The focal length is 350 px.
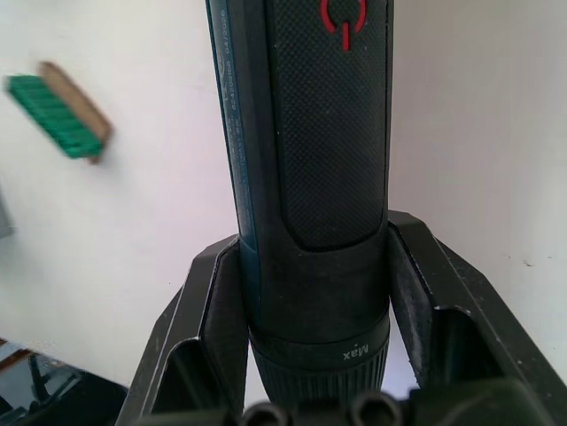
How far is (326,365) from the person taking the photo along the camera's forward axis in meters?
0.081

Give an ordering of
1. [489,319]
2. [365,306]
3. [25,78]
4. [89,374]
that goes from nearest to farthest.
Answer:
1. [489,319]
2. [365,306]
3. [25,78]
4. [89,374]

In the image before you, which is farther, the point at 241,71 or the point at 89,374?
the point at 89,374

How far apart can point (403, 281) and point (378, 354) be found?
0.024 meters

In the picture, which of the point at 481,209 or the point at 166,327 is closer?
the point at 166,327

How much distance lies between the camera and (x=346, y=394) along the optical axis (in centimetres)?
8.4

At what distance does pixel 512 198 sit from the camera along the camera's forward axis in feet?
0.283

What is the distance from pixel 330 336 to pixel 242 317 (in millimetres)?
21

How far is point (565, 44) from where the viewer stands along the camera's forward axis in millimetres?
73

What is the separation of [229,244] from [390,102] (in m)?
0.048

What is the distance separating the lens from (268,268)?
75 mm

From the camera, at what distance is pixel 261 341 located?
85 millimetres

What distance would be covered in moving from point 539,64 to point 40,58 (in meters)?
0.174

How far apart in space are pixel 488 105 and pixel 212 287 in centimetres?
7.5

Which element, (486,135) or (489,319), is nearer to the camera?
(489,319)

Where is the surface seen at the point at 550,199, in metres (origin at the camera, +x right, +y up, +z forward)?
(0.066, 0.003, 0.084)

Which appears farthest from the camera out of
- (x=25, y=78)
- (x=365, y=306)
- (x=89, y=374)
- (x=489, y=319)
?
(x=89, y=374)

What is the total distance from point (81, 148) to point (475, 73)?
14.7 cm

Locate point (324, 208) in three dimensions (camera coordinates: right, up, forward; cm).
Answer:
(0.8, 0.1, 6.9)

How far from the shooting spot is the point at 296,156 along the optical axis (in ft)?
0.214

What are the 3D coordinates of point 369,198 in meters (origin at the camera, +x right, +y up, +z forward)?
(0.018, 0.003, 0.071)

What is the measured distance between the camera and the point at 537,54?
0.075 metres

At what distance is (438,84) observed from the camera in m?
0.079
